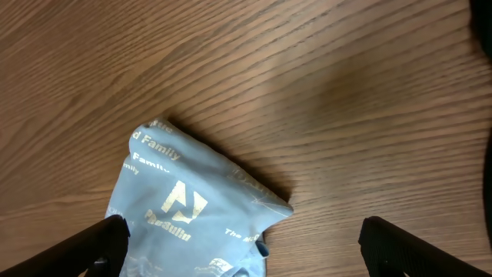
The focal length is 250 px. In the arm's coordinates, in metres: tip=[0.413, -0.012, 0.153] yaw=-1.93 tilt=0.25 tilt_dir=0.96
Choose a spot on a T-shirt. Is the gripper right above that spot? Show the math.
T-shirt: pixel (192, 215)
Where the gripper would land: (285, 116)
Gap right in the image ≈ -0.082 m
Gap up in the image ≈ -0.098 m
Image right, in the arm's axes = (cos(yaw), sin(yaw)) = (cos(-1.93), sin(-1.93)) = (-0.352, -0.936)
Image up, in the arm's axes = (-sin(yaw), cos(yaw)) = (0.936, -0.352)
Move = gap right · image right + gap up · image up = -0.082 · (-0.352, -0.936) + (-0.098) · (0.936, -0.352) = (-0.063, 0.111) m
New position = tip + move = (0.413, -0.012) + (-0.063, 0.111) = (0.350, 0.099) m
Length of the move = √((-0.063)² + 0.111²) = 0.128 m
Lined up (within 0.02 m)? 0.128 ≥ 0.02, so no
